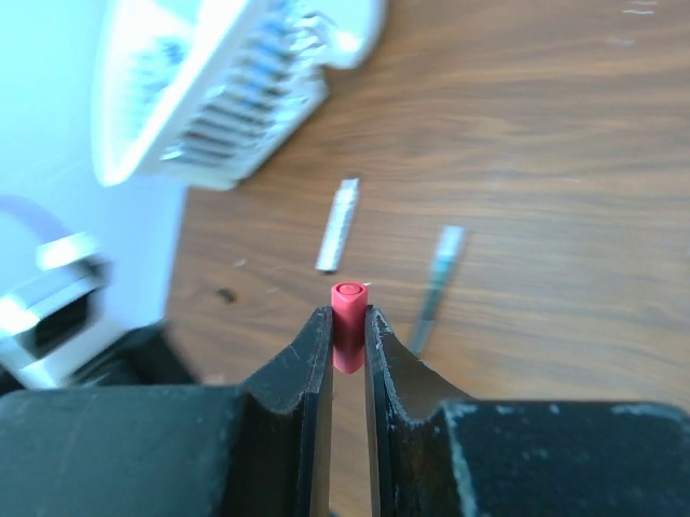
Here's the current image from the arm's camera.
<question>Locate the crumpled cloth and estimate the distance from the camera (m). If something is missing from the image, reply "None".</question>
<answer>None</answer>
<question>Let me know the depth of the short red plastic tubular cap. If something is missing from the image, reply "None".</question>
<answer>About 0.136m</answer>
